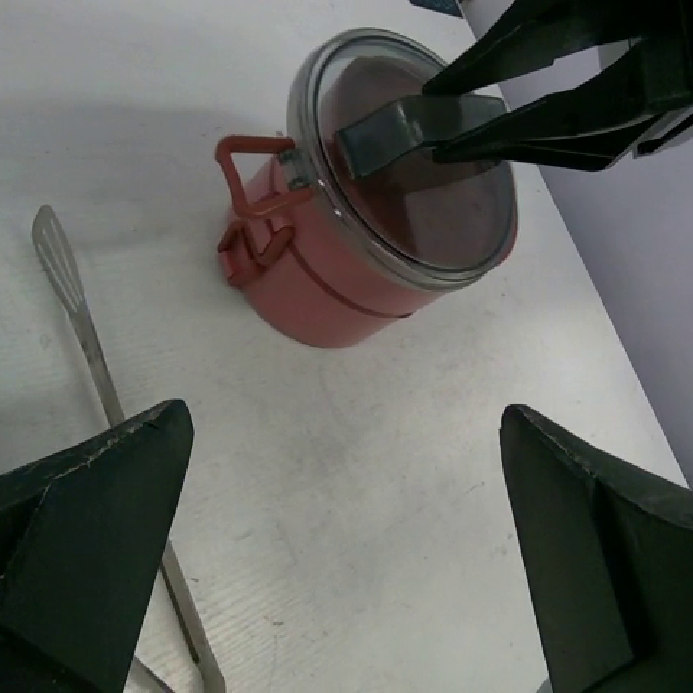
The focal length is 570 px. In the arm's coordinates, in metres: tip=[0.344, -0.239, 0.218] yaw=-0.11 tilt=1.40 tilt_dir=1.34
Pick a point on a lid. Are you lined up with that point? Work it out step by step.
Lid: at (439, 230)
Going straight down, the gripper lands at: (116, 525)
Error right in the picture ≈ 0.085 m
Error up in the picture ≈ 0.132 m
Picture right, in the arm's axes = (cos(yaw), sin(yaw)) = (cos(-0.11), sin(-0.11)) = (0.994, -0.110)
Picture up, in the arm's axes = (-sin(yaw), cos(yaw)) = (0.110, 0.994)
Move = error right * picture right + error up * picture up = 0.085 * (0.994, -0.110) + 0.132 * (0.110, 0.994) = (0.099, 0.122) m
Target = tip + move = (0.344, -0.239) + (0.099, 0.122) = (0.443, -0.117) m
Length of the move = sqrt(0.099^2 + 0.122^2) = 0.157 m
Lined up (within 0.02 m)? 0.157 >= 0.02, so no
